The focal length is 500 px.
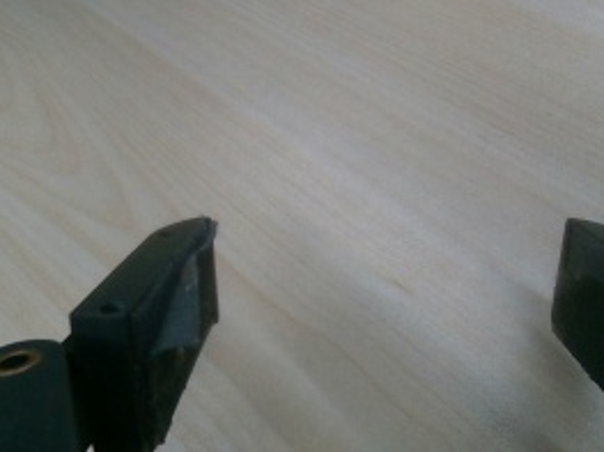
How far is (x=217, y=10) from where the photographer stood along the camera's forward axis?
0.598 feet

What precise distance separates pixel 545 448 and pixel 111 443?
0.087 metres

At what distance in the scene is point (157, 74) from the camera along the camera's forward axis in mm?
175

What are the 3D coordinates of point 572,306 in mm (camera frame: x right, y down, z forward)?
(48, 14, 86)

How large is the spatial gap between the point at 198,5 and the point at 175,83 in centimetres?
3.6

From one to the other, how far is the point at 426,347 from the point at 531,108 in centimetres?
7.5

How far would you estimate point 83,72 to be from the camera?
0.603 ft

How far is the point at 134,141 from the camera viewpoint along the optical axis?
0.165 metres

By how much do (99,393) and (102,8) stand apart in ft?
0.573

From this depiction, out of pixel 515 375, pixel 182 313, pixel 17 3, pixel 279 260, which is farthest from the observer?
pixel 17 3

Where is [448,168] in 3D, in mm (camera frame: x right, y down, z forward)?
(41, -16, 136)

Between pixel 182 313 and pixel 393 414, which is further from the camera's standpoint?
pixel 393 414

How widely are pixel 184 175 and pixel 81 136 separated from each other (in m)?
0.043

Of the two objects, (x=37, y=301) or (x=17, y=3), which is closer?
(x=37, y=301)

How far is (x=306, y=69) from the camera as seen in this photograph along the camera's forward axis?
6.34 inches

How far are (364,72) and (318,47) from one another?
2.0 cm

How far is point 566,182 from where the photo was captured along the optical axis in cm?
12.6

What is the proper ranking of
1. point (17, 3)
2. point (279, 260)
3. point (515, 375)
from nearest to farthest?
1. point (515, 375)
2. point (279, 260)
3. point (17, 3)

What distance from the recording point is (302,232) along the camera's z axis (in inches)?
5.42

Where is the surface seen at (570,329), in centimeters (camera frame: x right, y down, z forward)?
(4.9, 1.9, 8.7)

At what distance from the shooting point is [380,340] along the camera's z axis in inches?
4.77

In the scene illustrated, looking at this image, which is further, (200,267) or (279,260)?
(279,260)

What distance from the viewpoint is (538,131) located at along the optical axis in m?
0.134
